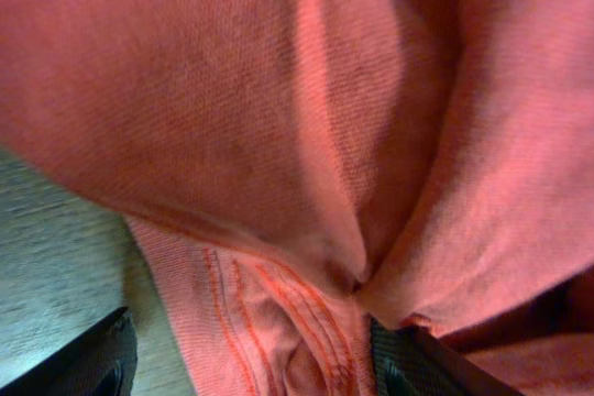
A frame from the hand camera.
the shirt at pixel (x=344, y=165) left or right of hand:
right
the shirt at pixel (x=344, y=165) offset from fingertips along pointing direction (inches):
0.4
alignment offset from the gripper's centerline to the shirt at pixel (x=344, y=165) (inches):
0.9 to the right, then 1.6 up
